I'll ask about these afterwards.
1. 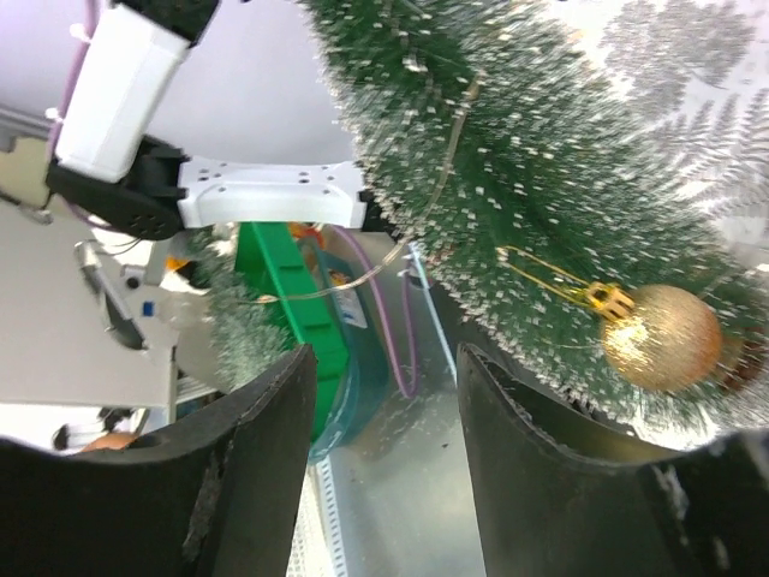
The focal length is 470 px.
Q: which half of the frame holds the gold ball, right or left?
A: right
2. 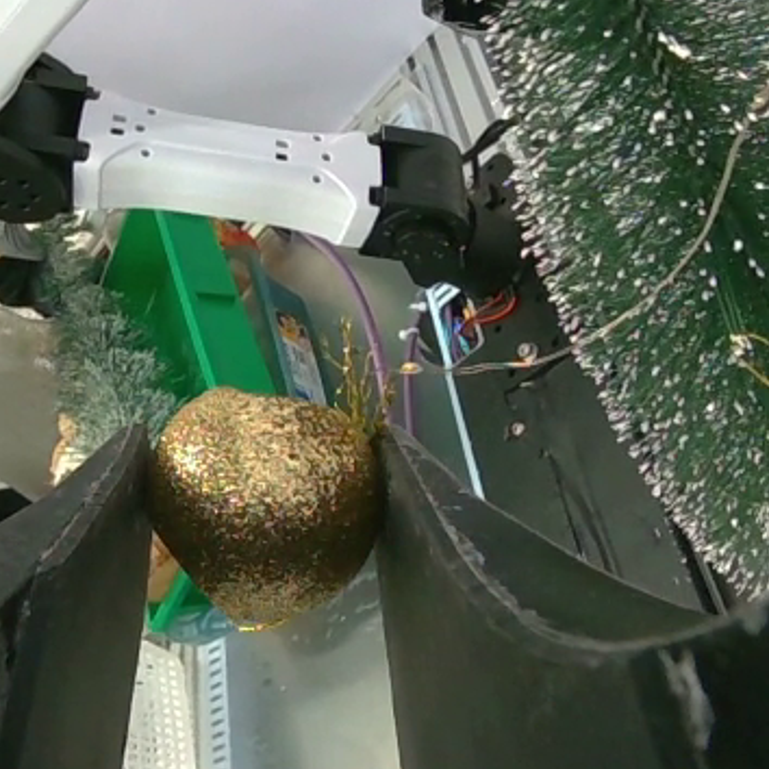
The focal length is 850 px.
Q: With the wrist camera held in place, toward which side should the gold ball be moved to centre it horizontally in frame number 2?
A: right
